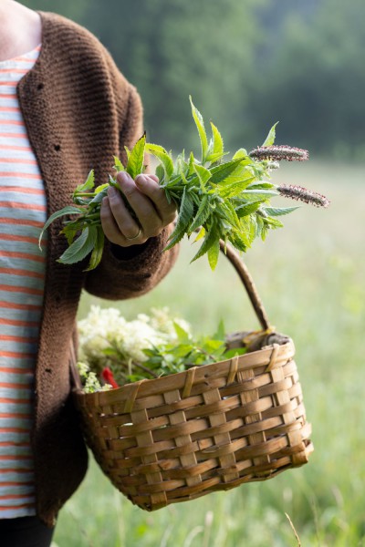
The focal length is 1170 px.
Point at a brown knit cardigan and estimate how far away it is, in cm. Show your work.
Location: (65, 155)
Opposite edges: (50, 523), (87, 31)
Span in pixels = sqrt((87 - 50)**2 + (523 - 31)**2) = 493 px
True span ~ 69.6 cm
Distance from the camera = focal length * true span / span in pixels = 1170 * 69.6 / 493 = 165.2 cm
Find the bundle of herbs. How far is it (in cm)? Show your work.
Location: (195, 194)
Opposite edges: (45, 224), (324, 197)
Span in pixels = sqrt((324 - 45)**2 + (224 - 197)**2) = 280 px
True span ~ 33.2 cm
Distance from the camera = focal length * true span / span in pixels = 1170 * 33.2 / 280 = 138.7 cm
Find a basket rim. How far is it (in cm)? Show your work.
Location: (182, 376)
Opposite edges: (79, 402), (293, 349)
Span in pixels = sqrt((293 - 79)**2 + (402 - 349)**2) = 220 px
True span ~ 27.8 cm
Distance from the camera = focal length * true span / span in pixels = 1170 * 27.8 / 220 = 147.8 cm
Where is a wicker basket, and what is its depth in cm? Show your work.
Location: (203, 422)
Opposite edges: (99, 462), (299, 384)
Span in pixels = sqrt((299 - 99)**2 + (462 - 384)**2) = 215 px
True span ~ 27.5 cm
Distance from the camera = focal length * true span / span in pixels = 1170 * 27.5 / 215 = 149.7 cm
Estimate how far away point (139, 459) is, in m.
1.506
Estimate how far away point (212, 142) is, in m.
1.393
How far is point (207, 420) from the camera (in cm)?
147.7
